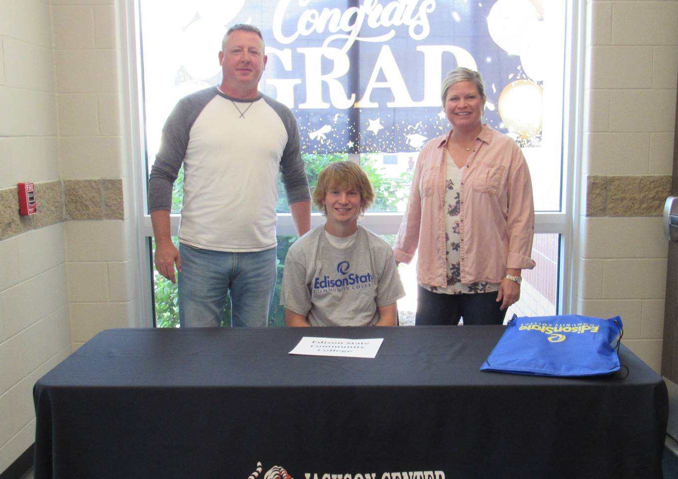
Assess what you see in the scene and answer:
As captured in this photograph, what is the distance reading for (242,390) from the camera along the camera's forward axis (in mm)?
1775

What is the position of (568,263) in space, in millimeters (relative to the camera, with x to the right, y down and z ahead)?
(1052, 110, 3492)

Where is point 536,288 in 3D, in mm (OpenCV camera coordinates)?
(943, 236, 3635)

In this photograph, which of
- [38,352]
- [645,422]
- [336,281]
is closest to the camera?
[645,422]

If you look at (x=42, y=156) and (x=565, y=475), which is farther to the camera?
(x=42, y=156)

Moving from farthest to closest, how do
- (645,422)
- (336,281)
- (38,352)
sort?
(38,352) → (336,281) → (645,422)

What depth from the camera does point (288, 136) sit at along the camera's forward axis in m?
2.98

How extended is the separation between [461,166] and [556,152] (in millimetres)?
909

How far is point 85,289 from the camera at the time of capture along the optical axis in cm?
339

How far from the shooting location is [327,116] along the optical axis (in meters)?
3.43

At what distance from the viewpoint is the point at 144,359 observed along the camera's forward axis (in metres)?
1.99

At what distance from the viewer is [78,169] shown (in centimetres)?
335

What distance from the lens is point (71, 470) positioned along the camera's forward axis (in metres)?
1.81

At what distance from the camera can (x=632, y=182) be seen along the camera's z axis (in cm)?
327

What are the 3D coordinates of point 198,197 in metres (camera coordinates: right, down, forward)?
(-0.52, -0.16, 2.87)

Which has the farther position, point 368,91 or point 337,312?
point 368,91

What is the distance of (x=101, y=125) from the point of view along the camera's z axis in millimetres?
3323

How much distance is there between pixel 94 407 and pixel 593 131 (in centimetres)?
238

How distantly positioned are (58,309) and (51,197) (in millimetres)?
475

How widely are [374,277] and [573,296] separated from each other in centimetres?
128

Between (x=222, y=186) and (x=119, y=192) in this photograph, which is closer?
(x=222, y=186)

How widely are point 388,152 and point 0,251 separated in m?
1.64

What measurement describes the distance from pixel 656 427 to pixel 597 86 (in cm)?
187
